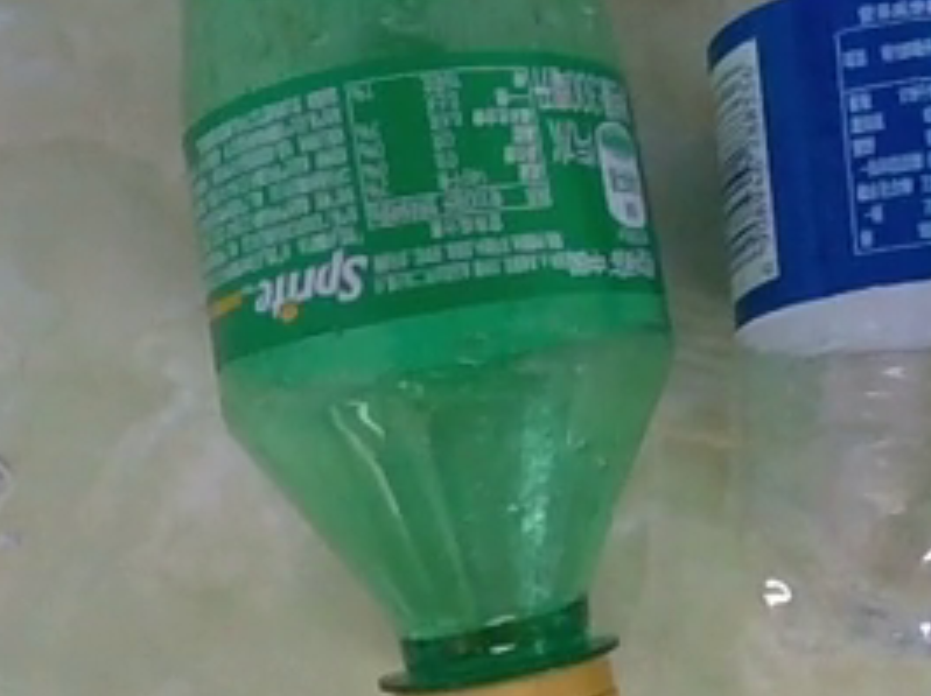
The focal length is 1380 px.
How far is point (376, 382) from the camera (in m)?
0.166
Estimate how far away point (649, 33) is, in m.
0.228
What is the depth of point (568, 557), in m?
0.181
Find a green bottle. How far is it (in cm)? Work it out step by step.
Location: (411, 232)
Opposite edges: (197, 226), (638, 148)
Size in pixels = sqrt((638 - 197)^2 + (226 - 148)^2) = 448 px
Real size: about 5.8 cm
Depth = focal length * real size / size in pixels = 1380 * 5.8 / 448 = 17.9 cm
